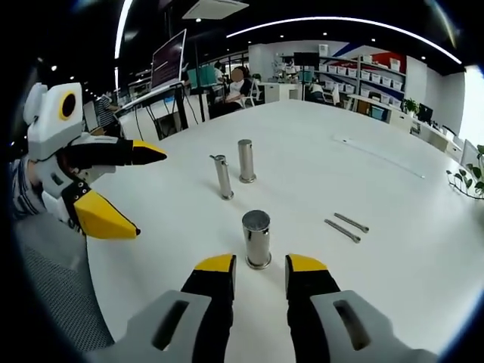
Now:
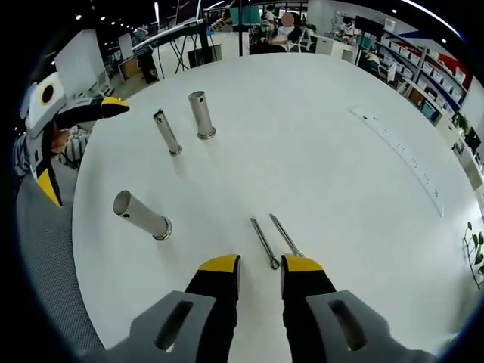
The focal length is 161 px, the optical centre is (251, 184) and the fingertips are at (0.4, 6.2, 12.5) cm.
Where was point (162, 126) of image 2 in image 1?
[222, 170]
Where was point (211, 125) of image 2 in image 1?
[253, 170]
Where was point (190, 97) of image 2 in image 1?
[239, 144]
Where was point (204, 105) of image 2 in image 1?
[251, 151]
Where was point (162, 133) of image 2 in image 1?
[219, 178]
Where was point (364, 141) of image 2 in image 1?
[353, 156]
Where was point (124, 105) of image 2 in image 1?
[160, 152]
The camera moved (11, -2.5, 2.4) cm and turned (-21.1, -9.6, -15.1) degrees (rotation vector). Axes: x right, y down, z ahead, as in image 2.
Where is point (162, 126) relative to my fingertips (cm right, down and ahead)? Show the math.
Match in image 1: (222, 170)
Lens distortion: too large to triangulate
Depth by eye ≈ 15.0 cm
Right of the camera ≈ -9.8 cm
Down from the camera ≈ -6.5 cm
Offset = (right, down, depth) − fingertips = (-9.8, -6.5, 15.0) − (0.4, 6.2, 12.5) = (-10.2, -12.7, 2.5) cm
Between the fingers? no
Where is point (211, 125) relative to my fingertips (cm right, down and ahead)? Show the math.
Match in image 1: (253, 170)
Lens distortion: small
With the camera's turn undone = (253, 170) rotated by (21.1, 9.6, 15.1) degrees = (295, 110)
Disparity in x = 295 − 211 = 84 px
Pixels from centre = 295 − 251 = 44 px
Depth = (focal length × move right − pixels from centre × move ahead) / disparity = (161 × 11 − 44 × 2.4) / 84 = (1771 − 105.6) / 84 = 1665.4 / 84 = 19.8 cm
Right of the camera ≈ -5.3 cm
Down from the camera ≈ -7.8 cm
Offset = (right, down, depth) − fingertips = (-5.3, -7.8, 19.8) − (0.4, 6.2, 12.5) = (-5.7, -14.0, 7.3) cm
Between the fingers? no
